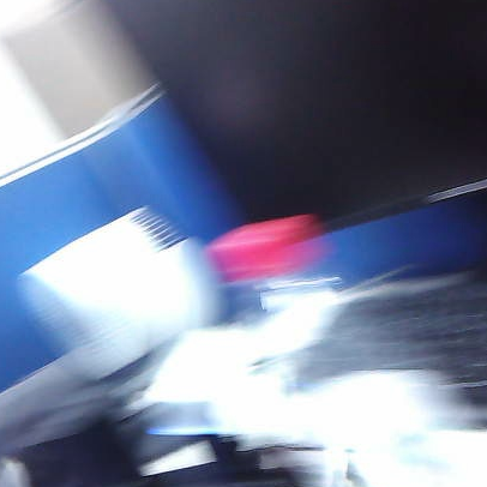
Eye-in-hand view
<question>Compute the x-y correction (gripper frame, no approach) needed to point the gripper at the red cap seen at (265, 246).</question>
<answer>right: 2.4 centimeters, then down: 3.7 centimeters</answer>
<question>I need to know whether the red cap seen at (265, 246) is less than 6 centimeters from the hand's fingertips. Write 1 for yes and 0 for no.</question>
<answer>0</answer>
